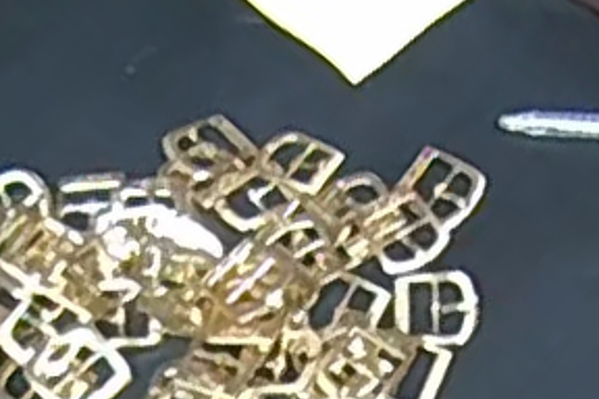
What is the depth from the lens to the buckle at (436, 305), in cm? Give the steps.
Edges: (392, 309), (480, 309)
Physical size across the view: about 2.9 cm
Size in pixels = 480 - 392 = 88 px
Focal length: about 1260 px
Depth = focal length * physical size / size in pixels = 1260 * 2.9 / 88 = 41.5 cm
